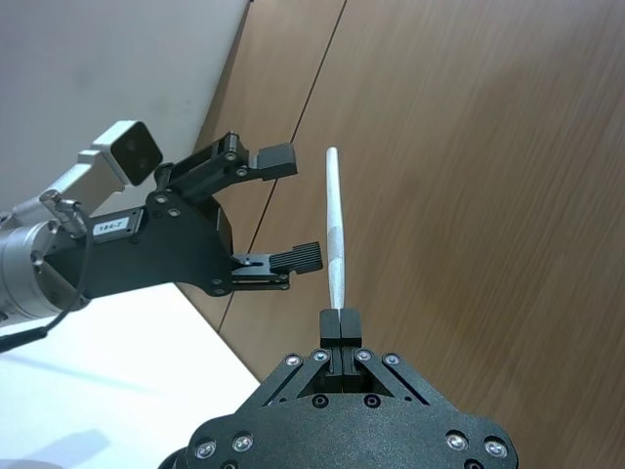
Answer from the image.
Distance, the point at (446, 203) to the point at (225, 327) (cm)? Roughly 47.2 cm.
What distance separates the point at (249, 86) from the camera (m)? Roughly 0.803 m.
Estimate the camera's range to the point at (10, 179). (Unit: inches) Roughly 30.2 in.
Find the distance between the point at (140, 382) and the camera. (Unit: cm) Roughly 49.2 cm.
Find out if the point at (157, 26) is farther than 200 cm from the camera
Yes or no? No.
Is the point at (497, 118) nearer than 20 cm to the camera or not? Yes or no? No.
